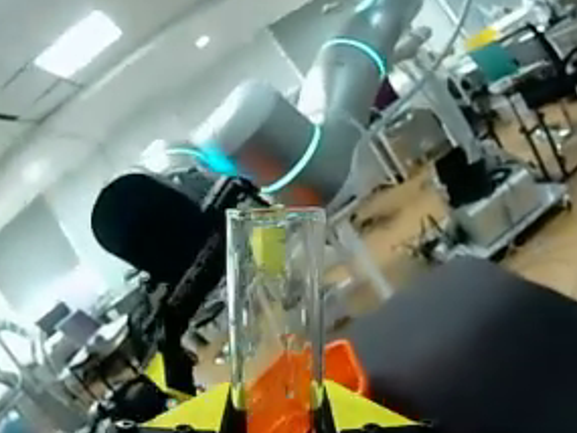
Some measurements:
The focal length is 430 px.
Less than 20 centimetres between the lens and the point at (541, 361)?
No.
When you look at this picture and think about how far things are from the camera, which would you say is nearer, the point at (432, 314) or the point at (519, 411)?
Of the point at (432, 314) and the point at (519, 411), the one in front from the camera's view is the point at (519, 411).
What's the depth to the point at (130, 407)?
The distance between the camera and the point at (130, 407) comes out to 220 centimetres.
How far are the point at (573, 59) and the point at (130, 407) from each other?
The straight-line distance between the point at (573, 59) and the point at (130, 407) is 381 centimetres.
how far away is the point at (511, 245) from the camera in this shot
The point at (511, 245) has a depth from the camera of 205 centimetres.
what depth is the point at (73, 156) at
The photo places the point at (73, 156) at a depth of 475 centimetres.
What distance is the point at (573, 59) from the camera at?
Judging by eye, the point at (573, 59) is 253 centimetres from the camera.
